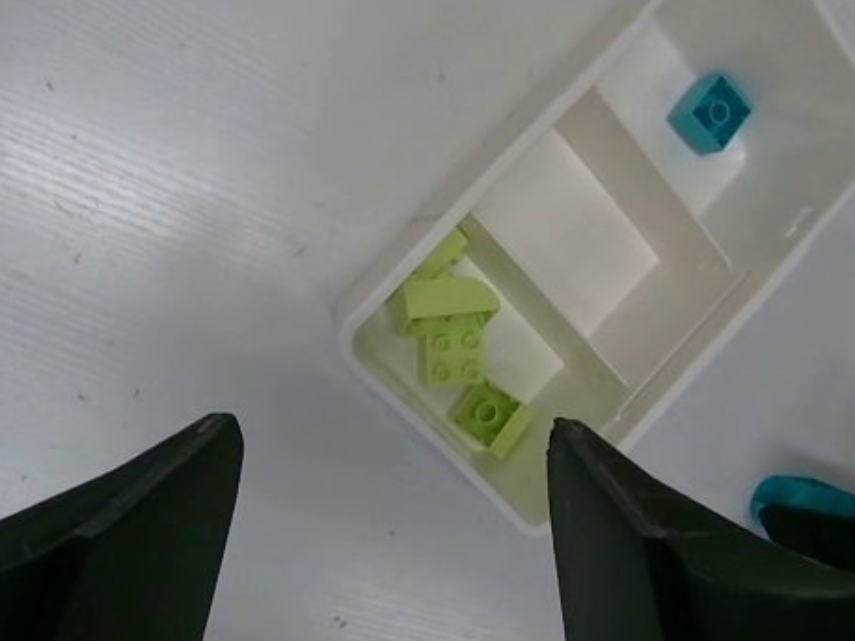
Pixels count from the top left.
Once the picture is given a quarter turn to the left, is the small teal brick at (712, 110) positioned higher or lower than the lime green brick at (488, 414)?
higher
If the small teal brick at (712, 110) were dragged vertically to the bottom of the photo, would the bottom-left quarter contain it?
no
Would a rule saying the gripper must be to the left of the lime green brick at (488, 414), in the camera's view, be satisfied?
yes
